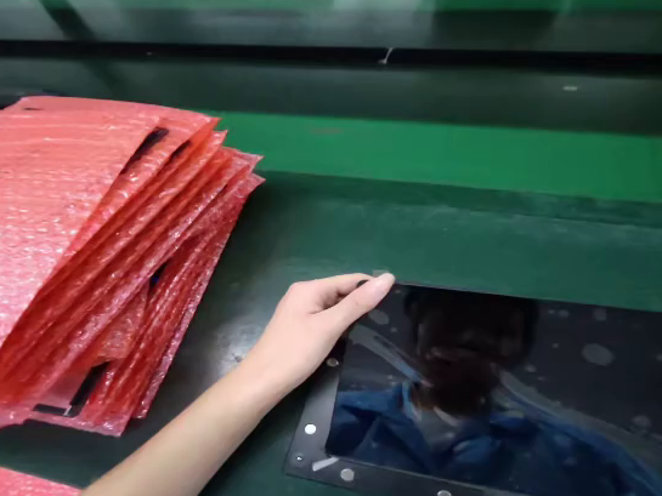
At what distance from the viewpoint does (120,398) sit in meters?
0.278

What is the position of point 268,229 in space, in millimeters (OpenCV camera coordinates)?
(-60, -23, 391)

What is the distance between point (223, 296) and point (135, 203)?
0.125 m

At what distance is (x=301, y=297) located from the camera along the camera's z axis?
0.815ft

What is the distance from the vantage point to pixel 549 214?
0.371m

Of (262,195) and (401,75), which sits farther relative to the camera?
(401,75)

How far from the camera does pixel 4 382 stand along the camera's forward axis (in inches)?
8.84

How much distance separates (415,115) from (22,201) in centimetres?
64.0

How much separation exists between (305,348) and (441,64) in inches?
26.86

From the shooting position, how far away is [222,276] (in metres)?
0.365

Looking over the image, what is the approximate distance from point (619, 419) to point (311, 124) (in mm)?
478

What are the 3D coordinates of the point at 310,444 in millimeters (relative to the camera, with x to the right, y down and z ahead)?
(-14, 173, 254)

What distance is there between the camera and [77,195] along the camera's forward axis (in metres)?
0.258

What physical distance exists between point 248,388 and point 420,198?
27.5 cm

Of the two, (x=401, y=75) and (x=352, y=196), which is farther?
(x=401, y=75)

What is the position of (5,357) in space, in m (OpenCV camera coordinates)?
(-0.180, 0.081, 0.221)

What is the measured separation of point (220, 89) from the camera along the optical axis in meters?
0.816

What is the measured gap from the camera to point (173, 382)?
312 millimetres

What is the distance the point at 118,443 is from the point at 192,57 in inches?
30.90

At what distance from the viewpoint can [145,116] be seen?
0.308 m
